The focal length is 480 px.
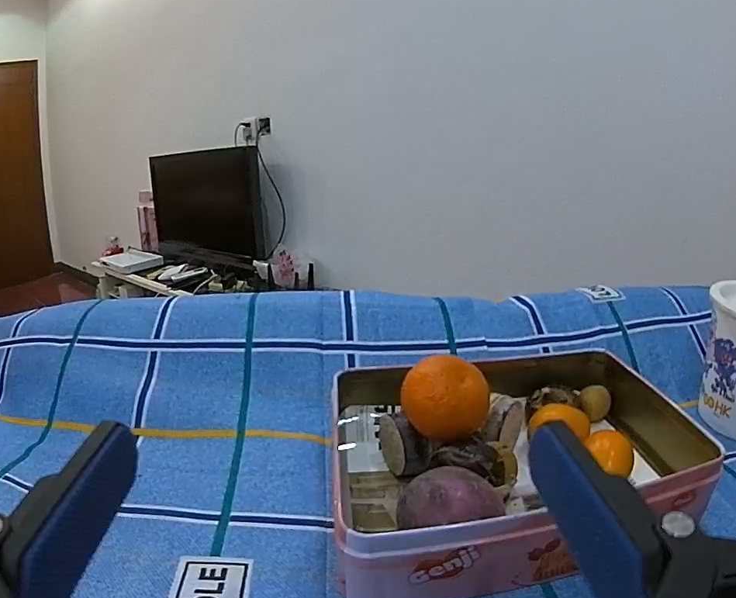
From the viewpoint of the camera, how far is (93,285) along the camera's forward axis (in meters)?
3.386

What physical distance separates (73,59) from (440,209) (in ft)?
10.720

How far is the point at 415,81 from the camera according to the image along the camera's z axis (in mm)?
1367

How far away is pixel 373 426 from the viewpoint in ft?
1.024

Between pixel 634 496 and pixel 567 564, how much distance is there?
14.0cm

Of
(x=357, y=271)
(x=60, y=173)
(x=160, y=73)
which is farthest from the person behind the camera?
(x=60, y=173)

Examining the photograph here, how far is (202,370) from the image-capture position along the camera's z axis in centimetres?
34.7

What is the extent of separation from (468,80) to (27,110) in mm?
4066

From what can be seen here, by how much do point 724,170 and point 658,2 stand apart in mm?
453

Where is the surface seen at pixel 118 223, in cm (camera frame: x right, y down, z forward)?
(-164.3, -49.6, 280.3)

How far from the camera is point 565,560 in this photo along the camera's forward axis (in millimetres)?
179

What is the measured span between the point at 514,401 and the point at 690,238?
3.495 feet

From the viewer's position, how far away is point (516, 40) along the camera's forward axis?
1.141 meters

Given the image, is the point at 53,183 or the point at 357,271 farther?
the point at 53,183

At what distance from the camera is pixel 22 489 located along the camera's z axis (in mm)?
222

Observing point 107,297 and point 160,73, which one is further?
point 107,297

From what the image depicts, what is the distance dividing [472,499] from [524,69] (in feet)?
4.176

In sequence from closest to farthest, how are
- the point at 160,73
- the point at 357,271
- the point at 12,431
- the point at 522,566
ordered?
the point at 522,566
the point at 12,431
the point at 357,271
the point at 160,73

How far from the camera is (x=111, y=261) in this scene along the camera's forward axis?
2.164 meters

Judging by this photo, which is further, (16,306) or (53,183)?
(53,183)

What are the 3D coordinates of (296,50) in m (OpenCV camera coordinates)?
(-0.255, -0.936, 1.599)

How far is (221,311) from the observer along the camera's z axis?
38.2 centimetres

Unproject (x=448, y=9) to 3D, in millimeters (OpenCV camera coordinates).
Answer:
(258, -863, 1223)
